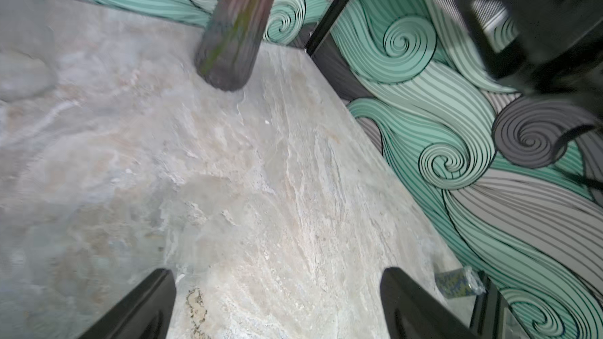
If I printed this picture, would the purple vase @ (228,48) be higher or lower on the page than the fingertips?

higher

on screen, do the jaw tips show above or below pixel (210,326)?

above

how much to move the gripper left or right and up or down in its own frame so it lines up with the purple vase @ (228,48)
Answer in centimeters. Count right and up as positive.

(-7.8, 6.1)

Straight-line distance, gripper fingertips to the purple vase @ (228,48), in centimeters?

35.0

